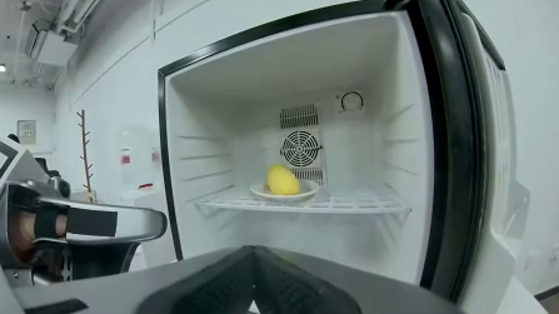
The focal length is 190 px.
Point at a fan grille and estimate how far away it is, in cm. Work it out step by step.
Location: (302, 148)
Endpoints: (287, 136), (313, 161)
Size in the image = √((313 - 287)² + (161 - 136)²) = 36 px
True size ≈ 8.1 cm
Distance = focal length × true size / size in the image = 190 × 8.1 / 36 = 42.8 cm
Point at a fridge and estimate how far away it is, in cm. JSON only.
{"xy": [382, 101], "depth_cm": 29.9}
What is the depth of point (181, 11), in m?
1.18
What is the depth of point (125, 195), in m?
1.09
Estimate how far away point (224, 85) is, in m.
0.36
